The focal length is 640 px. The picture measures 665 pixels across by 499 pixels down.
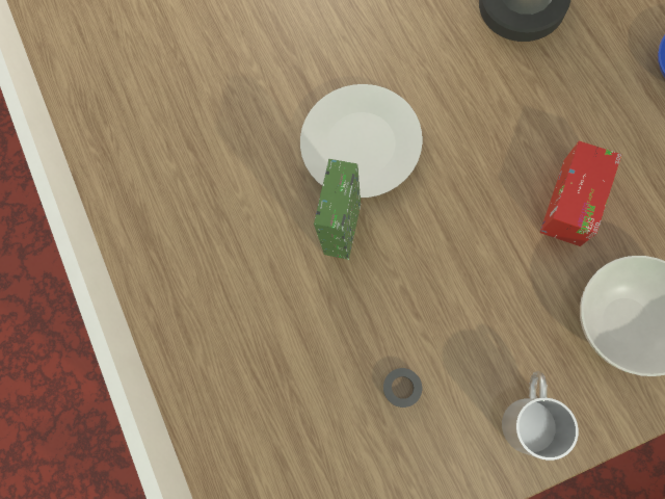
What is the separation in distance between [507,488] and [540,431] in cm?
9.2

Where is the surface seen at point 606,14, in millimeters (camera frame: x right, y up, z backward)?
(453, 390, -1076)

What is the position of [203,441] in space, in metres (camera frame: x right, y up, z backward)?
(-0.193, -0.286, -0.955)

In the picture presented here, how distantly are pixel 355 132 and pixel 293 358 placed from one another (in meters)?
0.377

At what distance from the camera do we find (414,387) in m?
0.936

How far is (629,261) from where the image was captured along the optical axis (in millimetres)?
923

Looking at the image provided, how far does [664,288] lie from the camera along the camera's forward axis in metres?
0.939

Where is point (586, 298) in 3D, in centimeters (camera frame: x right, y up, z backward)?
(36.6, -7.1, -93.6)

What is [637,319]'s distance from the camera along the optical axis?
952 mm

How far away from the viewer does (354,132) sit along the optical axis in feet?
3.450

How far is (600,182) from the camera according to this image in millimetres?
929

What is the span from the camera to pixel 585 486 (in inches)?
60.73

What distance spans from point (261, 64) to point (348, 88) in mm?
163

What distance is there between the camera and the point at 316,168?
1028 millimetres

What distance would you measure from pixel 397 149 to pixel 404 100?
8.0cm

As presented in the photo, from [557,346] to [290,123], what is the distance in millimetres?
546

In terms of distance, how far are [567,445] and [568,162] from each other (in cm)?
40.4

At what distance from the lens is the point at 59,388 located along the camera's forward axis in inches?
66.11
